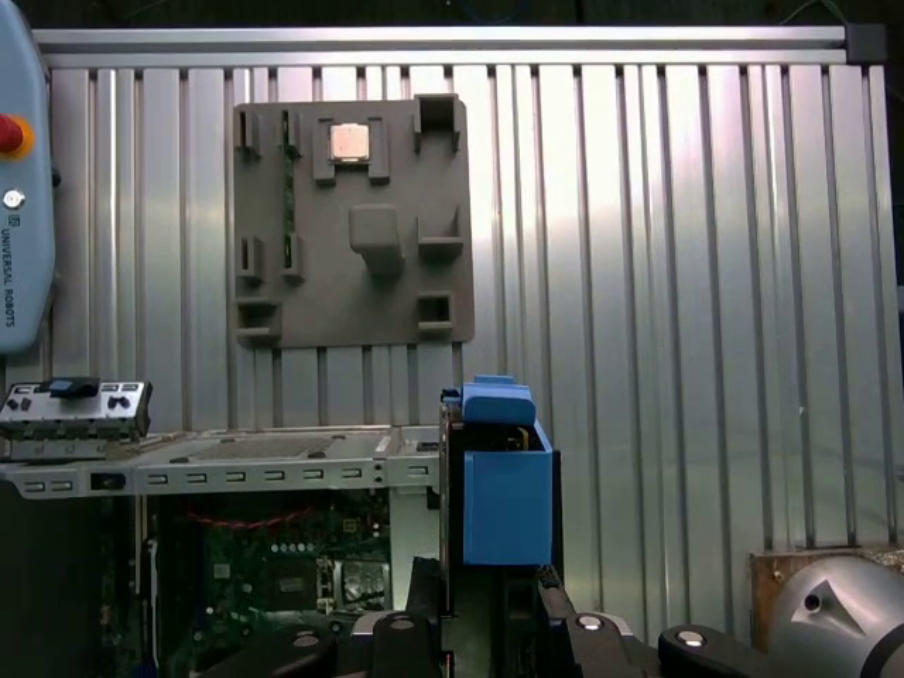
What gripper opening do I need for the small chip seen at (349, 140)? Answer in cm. Close to 3.4 cm.
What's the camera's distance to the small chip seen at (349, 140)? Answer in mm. The small chip seen at (349, 140) sits about 478 mm away.
